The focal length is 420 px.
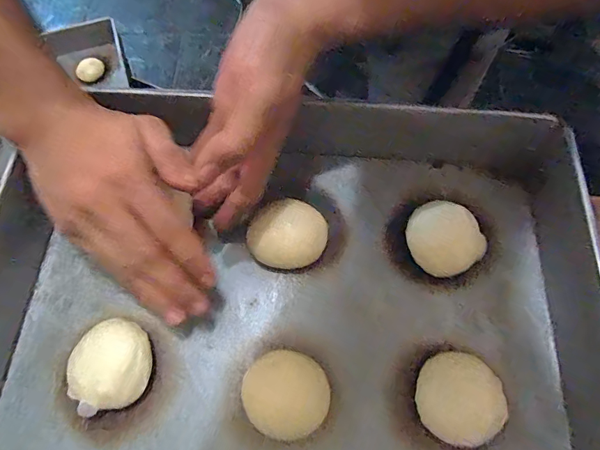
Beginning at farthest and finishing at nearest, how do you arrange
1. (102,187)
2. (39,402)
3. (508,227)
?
(508,227) → (39,402) → (102,187)

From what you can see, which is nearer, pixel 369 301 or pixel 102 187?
pixel 102 187

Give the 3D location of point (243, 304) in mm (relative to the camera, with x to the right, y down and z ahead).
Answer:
(-44, 62, 327)

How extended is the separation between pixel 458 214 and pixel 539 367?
0.124 metres

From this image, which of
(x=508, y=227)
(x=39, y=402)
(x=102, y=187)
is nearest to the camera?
(x=102, y=187)

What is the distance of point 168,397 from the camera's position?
0.301 m

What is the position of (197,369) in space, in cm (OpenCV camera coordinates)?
(-7.6, 10.7, 30.8)

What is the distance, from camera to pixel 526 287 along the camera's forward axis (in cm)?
32.7

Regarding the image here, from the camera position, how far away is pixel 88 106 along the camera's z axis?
295mm

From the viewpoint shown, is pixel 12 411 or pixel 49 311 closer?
pixel 12 411

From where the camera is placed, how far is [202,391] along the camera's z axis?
0.996 feet

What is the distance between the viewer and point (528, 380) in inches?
11.74

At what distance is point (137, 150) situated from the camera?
0.276m

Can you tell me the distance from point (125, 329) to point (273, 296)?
110 mm

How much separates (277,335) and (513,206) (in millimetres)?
221

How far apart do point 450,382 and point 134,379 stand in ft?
0.705

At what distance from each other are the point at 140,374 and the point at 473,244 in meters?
0.262

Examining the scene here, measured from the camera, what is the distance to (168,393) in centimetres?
30.2

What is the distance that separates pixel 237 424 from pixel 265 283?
103mm

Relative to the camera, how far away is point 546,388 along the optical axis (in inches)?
11.58

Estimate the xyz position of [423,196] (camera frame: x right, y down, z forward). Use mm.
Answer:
(108, -25, 367)

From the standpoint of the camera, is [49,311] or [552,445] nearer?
[552,445]

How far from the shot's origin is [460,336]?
1.016ft
